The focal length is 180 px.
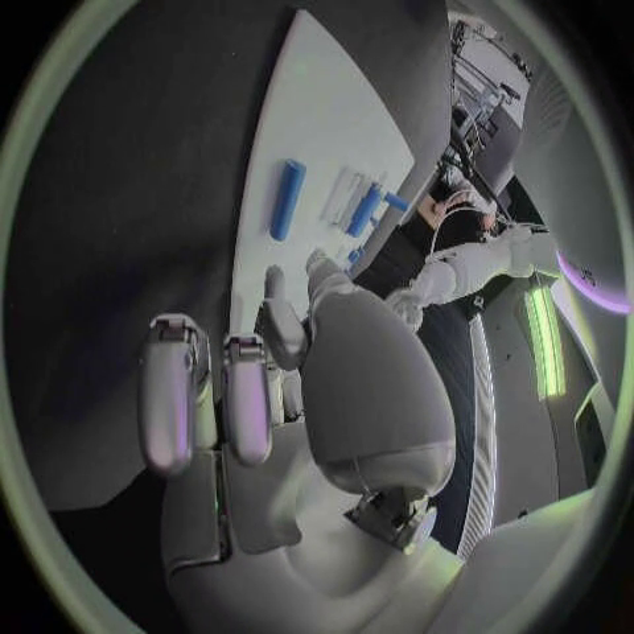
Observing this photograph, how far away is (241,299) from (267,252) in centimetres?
4.8

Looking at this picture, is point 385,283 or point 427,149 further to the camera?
point 385,283

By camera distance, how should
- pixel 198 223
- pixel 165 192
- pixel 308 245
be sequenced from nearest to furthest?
pixel 165 192 < pixel 198 223 < pixel 308 245

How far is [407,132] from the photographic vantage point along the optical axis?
7.67 inches

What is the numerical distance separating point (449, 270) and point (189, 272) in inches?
19.98

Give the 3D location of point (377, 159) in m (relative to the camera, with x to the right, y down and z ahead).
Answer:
(0.083, -0.164, 0.188)

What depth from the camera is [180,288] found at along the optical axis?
10.5 cm

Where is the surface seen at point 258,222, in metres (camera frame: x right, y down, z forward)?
(-0.042, -0.057, 0.125)

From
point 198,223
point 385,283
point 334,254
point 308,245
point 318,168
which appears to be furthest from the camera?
point 385,283

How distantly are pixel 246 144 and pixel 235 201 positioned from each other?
0.031 metres

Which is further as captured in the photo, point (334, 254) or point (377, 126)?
point (334, 254)

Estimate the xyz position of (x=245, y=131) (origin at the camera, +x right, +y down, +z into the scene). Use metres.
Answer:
(-0.037, -0.081, 0.073)

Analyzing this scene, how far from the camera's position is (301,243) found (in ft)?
0.643

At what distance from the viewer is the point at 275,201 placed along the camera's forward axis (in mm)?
123

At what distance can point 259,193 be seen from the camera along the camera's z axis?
0.108 meters

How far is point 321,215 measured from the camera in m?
0.188

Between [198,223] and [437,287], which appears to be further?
[437,287]

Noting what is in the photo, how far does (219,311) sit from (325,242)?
15.6cm

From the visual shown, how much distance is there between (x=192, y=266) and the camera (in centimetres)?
10.4

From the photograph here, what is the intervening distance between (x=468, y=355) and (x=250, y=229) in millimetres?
2718

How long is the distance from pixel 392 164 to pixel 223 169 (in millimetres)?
270

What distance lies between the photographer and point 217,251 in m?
0.116

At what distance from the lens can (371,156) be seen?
0.576 feet
